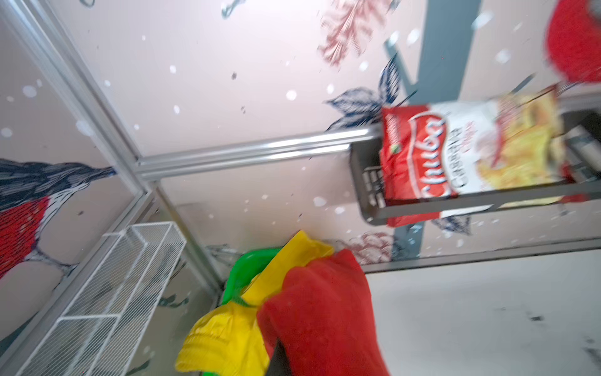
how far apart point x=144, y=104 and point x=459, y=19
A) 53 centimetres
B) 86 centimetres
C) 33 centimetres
A)
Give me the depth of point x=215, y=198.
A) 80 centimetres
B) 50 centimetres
B)
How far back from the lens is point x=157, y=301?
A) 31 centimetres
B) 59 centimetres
A)
